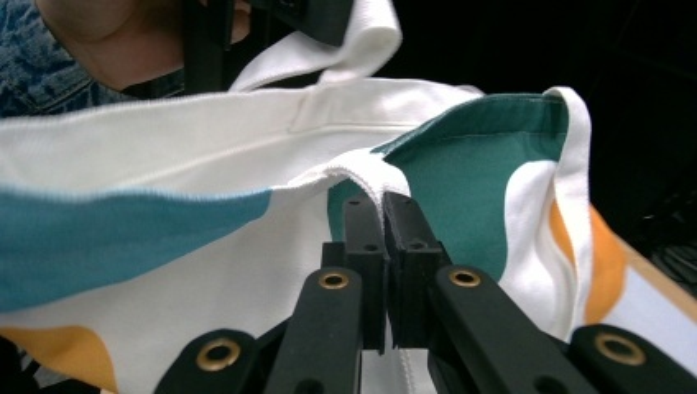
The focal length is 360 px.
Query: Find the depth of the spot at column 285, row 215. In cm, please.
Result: 16.7 centimeters
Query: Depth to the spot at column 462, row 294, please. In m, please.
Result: 0.064 meters
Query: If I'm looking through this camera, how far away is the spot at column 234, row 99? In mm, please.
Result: 170 millimeters
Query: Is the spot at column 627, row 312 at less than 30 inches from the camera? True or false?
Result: true
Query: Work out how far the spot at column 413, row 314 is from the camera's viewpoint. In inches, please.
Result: 3.1 inches
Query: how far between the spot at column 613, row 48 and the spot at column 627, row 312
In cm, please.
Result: 110.6 centimeters
